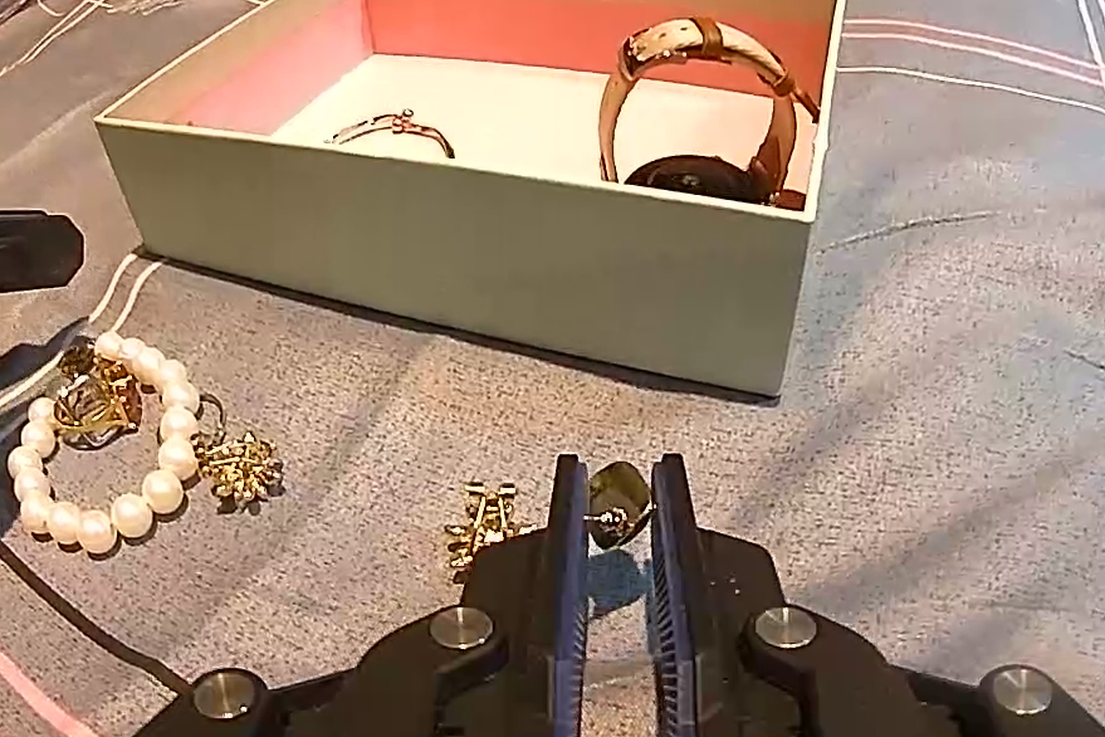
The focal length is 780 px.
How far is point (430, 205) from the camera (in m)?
0.17
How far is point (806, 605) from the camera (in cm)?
12.5
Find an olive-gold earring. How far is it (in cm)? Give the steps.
Location: (615, 503)
Endpoints: (614, 546), (621, 460)
Size in the image = sqrt((621 - 614)^2 + (546 - 460)^2) = 86 px
Real size ≈ 1.4 cm
Depth = focal length * real size / size in the image = 780 * 1.4 / 86 = 12.7 cm
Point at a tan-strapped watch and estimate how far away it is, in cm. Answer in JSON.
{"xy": [703, 94], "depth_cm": 28.3}
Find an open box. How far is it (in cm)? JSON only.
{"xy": [464, 271], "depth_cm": 17.6}
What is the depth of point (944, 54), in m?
0.30
